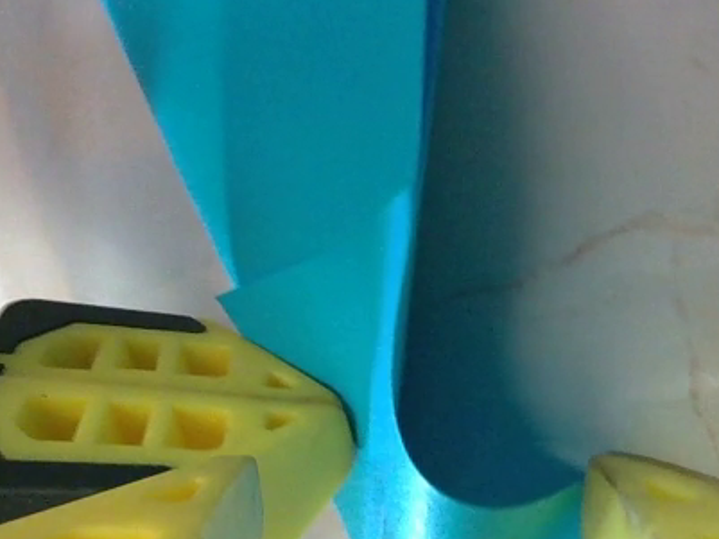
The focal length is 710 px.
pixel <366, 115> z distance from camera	0.104 metres
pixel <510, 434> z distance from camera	0.106 metres
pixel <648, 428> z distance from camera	0.087 metres
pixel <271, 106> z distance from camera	0.120 metres
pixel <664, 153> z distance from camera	0.072 metres
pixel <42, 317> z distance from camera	0.146 metres
